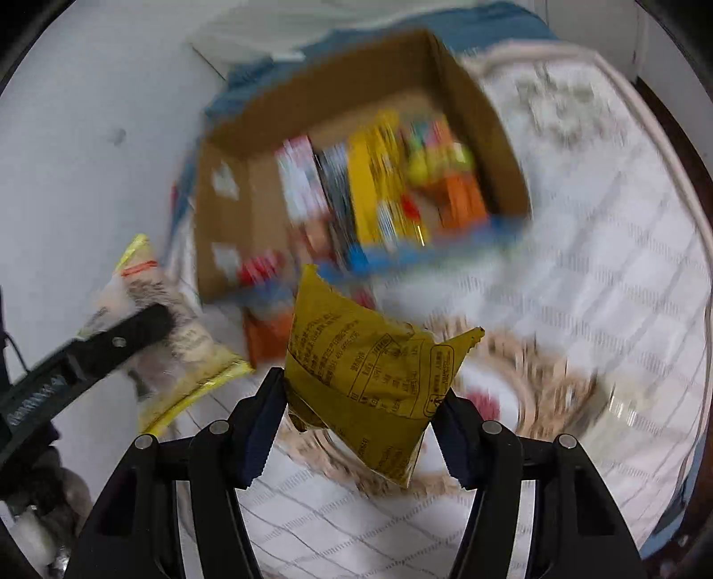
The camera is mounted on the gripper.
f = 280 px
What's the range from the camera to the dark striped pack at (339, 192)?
I'd estimate 31.0 cm.

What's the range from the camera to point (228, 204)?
I'd estimate 34.2 cm.

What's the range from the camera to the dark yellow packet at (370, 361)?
I'd estimate 9.1 cm.

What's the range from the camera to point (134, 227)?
I'd estimate 65.0 cm.

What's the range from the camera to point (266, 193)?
I'd estimate 37.9 cm.

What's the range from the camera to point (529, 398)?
I'd estimate 21.4 cm.

